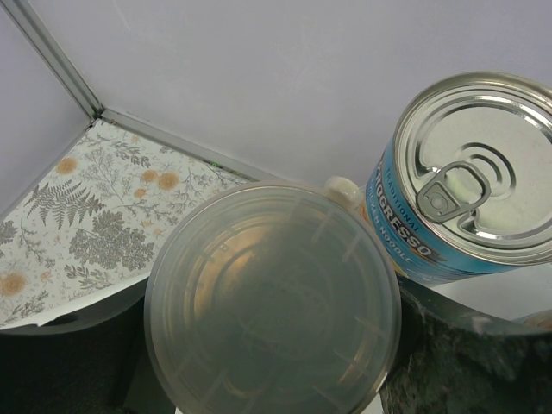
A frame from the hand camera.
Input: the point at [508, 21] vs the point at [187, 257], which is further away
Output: The point at [508, 21] is deeper.
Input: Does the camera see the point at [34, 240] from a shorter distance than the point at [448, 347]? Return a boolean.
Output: false
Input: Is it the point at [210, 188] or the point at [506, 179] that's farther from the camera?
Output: My answer is the point at [210, 188].
